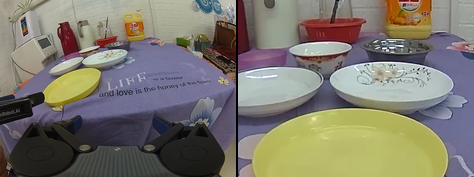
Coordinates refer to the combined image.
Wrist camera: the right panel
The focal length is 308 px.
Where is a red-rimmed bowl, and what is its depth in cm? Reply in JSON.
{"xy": [320, 57], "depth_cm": 50.2}
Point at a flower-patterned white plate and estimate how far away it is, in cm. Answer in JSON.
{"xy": [391, 86], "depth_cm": 47.7}
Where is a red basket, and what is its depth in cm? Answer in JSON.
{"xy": [333, 28], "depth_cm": 78.1}
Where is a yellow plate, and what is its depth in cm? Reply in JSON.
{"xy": [349, 164], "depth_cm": 29.4}
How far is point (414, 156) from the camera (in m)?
0.292
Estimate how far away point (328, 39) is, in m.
0.803
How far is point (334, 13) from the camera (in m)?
0.807
